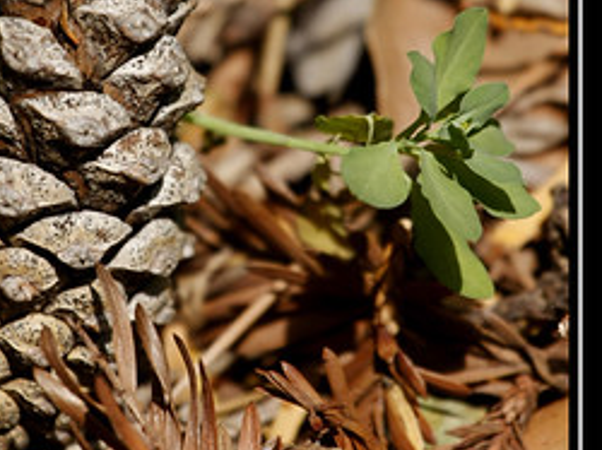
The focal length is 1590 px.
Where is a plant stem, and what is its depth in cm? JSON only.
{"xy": [263, 135], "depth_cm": 21.9}
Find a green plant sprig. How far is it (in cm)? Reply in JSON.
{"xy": [434, 150], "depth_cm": 21.3}
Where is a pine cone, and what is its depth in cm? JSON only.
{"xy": [32, 155], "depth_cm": 19.9}
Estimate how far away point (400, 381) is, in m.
0.220
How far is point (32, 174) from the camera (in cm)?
19.8
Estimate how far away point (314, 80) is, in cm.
27.6
